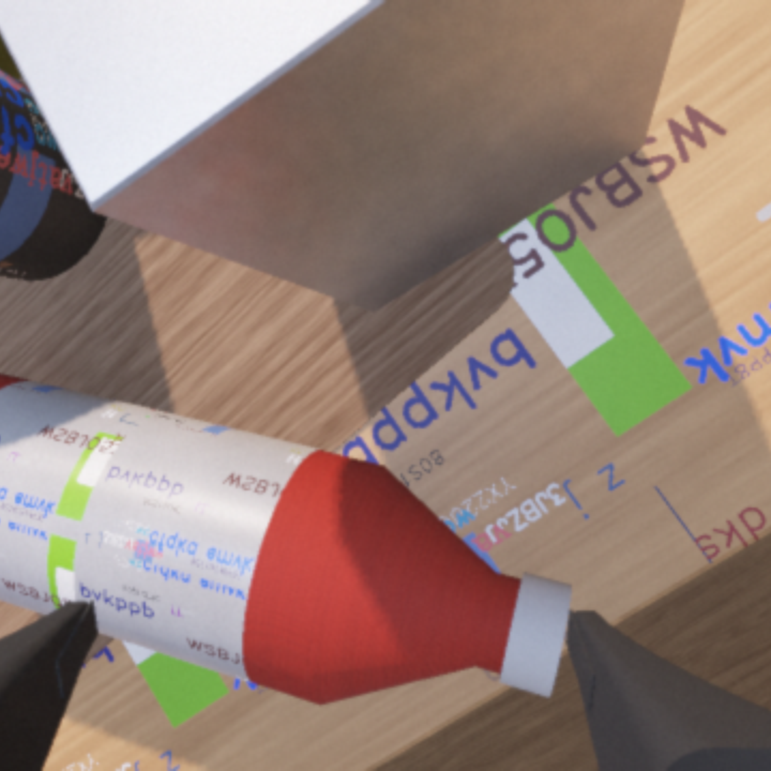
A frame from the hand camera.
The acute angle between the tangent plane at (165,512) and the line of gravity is 66°.
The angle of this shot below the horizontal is 77°.
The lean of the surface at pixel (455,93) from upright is 0°.
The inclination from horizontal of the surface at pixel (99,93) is 0°.
